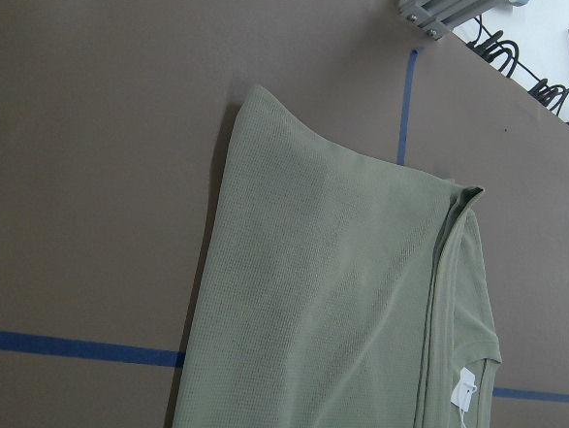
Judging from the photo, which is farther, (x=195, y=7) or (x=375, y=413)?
(x=375, y=413)

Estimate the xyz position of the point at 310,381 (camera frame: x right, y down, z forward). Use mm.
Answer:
(21, 132, 354)

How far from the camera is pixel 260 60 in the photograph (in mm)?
372

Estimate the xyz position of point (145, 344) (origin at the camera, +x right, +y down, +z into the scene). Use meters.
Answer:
(-0.089, 0.083, 0.292)

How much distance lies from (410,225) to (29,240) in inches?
12.99

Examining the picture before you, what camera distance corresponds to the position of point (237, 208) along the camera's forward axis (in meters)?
0.34

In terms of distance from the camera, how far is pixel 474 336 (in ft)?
1.57

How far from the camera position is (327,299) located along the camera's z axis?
0.38 metres

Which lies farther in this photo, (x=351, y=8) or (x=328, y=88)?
(x=351, y=8)

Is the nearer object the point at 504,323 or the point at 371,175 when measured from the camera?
the point at 371,175

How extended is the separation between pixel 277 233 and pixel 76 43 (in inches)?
7.53

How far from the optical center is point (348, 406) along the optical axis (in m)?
0.37

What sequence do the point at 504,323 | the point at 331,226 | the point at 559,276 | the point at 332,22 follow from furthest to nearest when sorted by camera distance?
the point at 559,276
the point at 504,323
the point at 332,22
the point at 331,226

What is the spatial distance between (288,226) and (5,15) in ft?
0.77

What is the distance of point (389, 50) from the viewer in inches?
18.35

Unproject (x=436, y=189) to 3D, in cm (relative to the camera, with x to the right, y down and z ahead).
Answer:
(16.3, -2.6, 48.0)

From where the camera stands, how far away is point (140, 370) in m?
0.29

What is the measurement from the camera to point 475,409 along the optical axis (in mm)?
469

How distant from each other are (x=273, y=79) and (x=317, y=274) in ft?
0.55

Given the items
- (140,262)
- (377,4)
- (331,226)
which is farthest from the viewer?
(377,4)

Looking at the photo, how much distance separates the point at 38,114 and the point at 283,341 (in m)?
0.23

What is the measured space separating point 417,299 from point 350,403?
12.2cm

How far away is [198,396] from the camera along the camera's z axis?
30.3 centimetres
